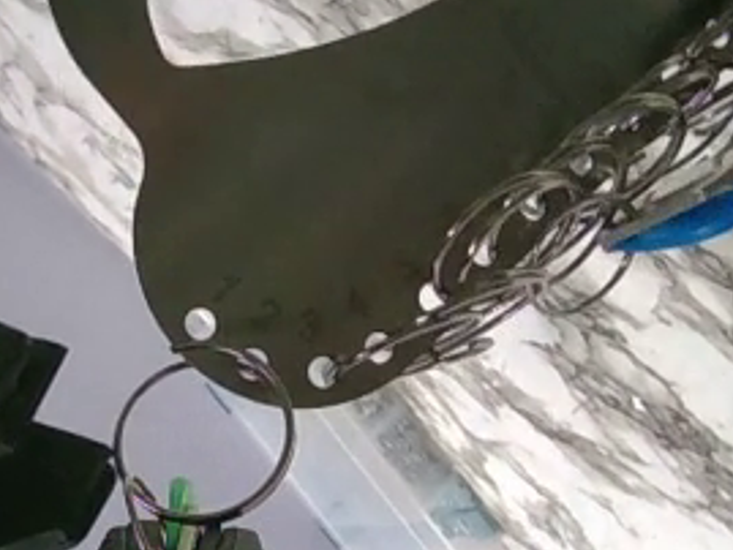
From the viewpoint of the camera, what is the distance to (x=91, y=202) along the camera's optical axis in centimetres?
78.4

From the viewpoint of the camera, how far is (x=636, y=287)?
1.314 ft

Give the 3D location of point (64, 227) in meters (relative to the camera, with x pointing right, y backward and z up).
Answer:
(-0.234, -0.816, 0.037)

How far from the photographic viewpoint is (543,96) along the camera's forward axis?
15.0cm

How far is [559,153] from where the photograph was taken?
0.146 metres

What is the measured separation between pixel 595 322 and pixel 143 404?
16.21 inches

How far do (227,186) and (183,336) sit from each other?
0.020m

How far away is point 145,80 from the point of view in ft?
0.438

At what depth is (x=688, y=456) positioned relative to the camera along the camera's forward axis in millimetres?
437

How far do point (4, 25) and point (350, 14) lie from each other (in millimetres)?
359

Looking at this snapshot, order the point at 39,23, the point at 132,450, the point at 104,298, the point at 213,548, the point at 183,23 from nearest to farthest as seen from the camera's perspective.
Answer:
the point at 213,548
the point at 183,23
the point at 39,23
the point at 132,450
the point at 104,298

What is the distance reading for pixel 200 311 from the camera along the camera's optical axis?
13.7cm

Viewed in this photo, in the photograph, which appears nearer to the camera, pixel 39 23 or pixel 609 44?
pixel 609 44

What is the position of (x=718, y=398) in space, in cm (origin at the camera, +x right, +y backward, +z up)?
(12.7, -40.4, -4.6)

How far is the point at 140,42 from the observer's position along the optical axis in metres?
0.133

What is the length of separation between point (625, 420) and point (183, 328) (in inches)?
13.66

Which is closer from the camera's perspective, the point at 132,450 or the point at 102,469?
the point at 102,469
